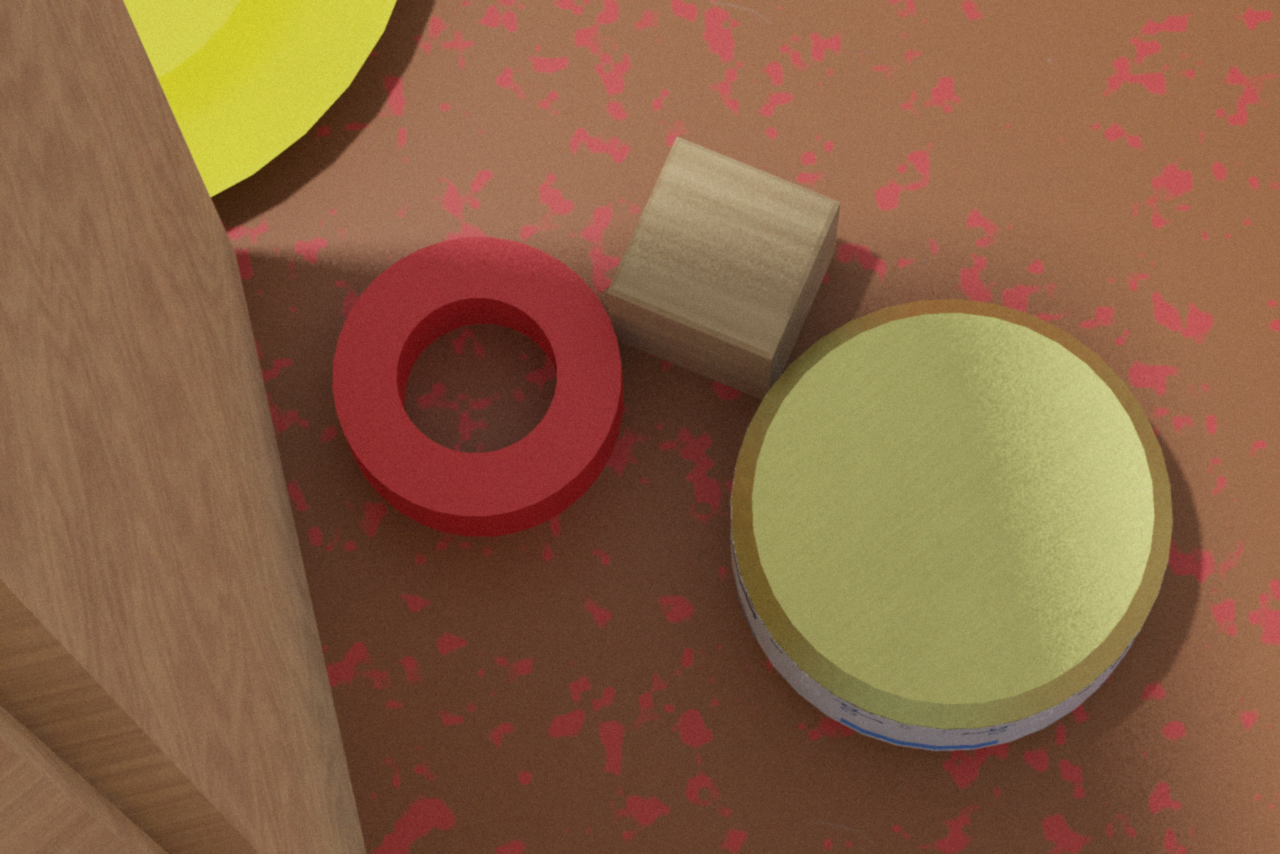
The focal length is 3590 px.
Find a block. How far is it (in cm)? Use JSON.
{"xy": [722, 268], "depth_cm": 70.1}
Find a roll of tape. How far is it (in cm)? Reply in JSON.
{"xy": [440, 307], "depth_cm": 71.7}
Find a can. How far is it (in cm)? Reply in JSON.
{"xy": [948, 524], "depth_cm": 68.7}
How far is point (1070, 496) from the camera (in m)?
0.688
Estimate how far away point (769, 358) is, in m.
0.697
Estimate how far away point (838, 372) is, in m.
0.695
